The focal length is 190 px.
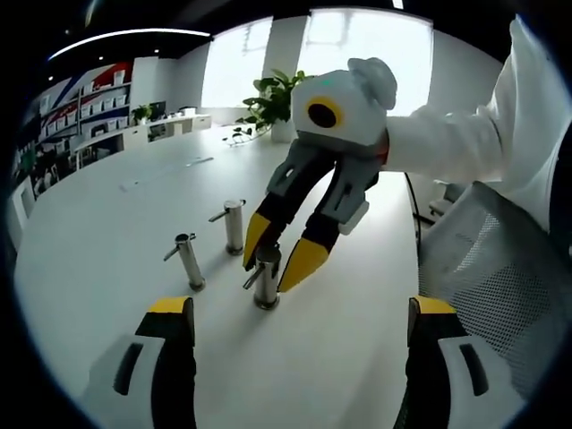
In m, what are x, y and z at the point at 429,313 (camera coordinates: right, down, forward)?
(0.074, 0.051, 0.068)

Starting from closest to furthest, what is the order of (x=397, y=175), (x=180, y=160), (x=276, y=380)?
(x=276, y=380) → (x=180, y=160) → (x=397, y=175)

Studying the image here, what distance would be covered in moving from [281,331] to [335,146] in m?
0.17

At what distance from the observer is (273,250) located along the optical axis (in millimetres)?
145

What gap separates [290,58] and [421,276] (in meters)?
3.05

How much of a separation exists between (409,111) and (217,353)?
8.645ft

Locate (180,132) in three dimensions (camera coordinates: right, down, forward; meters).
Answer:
(-2.019, -1.539, 2.957)

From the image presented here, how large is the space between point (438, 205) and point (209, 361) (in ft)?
5.91

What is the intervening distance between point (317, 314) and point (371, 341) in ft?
0.20

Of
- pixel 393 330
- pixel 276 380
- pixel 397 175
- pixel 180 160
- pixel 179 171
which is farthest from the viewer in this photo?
pixel 397 175

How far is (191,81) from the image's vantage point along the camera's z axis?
11.031 ft

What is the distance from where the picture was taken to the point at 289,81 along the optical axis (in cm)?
73.2

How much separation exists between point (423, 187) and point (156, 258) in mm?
2580

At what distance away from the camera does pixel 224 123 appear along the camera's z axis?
3.33 metres

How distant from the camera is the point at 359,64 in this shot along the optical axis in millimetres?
107

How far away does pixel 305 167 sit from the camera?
164 millimetres

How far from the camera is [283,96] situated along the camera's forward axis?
0.72 m

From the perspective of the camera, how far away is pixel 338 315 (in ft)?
0.54

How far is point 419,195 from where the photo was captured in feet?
6.48

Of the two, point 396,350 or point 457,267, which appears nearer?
point 396,350

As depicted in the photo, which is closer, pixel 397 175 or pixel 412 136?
pixel 412 136

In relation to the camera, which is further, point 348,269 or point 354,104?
point 348,269

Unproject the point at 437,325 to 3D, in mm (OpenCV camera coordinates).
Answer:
(71, 53, 57)
